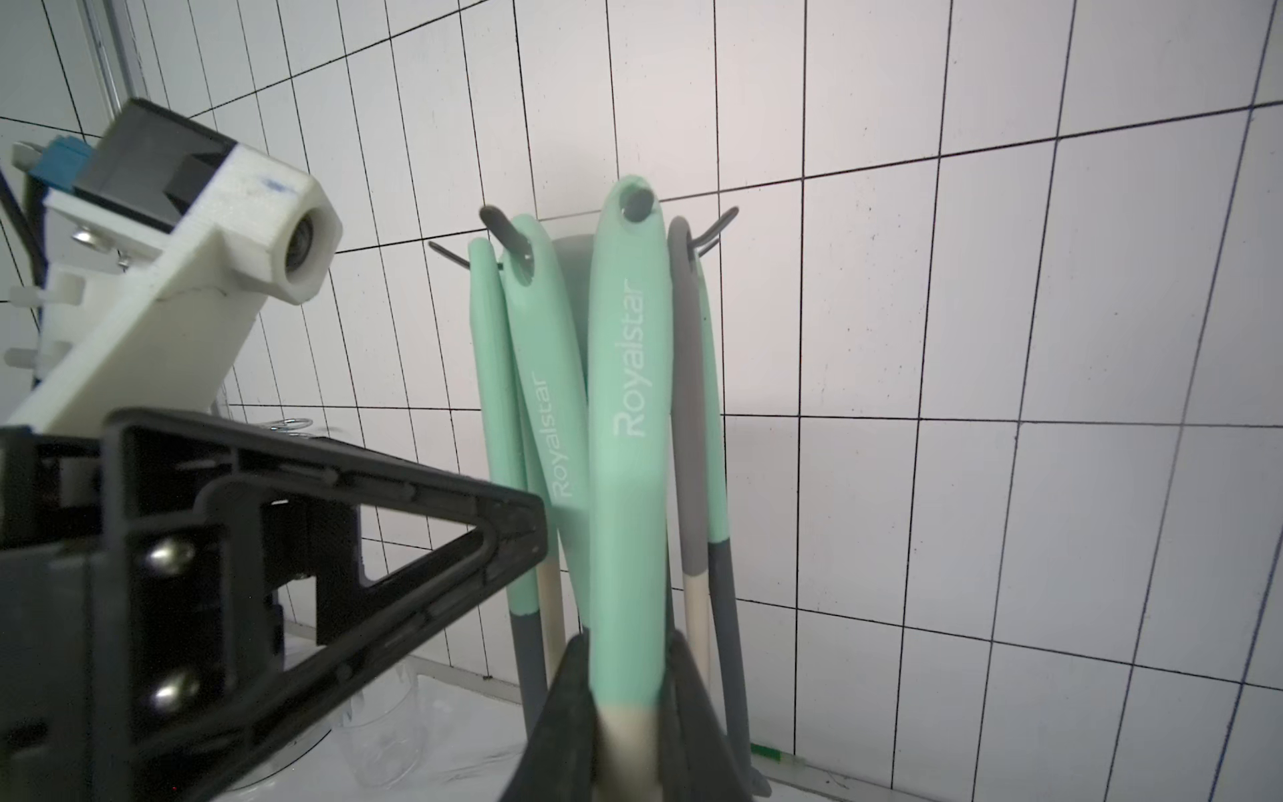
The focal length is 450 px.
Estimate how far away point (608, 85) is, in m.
0.344
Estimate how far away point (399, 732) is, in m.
0.431
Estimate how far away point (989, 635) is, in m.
0.335
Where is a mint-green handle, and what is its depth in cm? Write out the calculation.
Pixel: (630, 293)
Endpoints: (590, 441), (667, 441)
Span in the image = 667 - 590 = 77 px
True span ≈ 1.4 cm
Distance = focal length · true span / span in the image = 450 · 1.4 / 77 = 8.2 cm
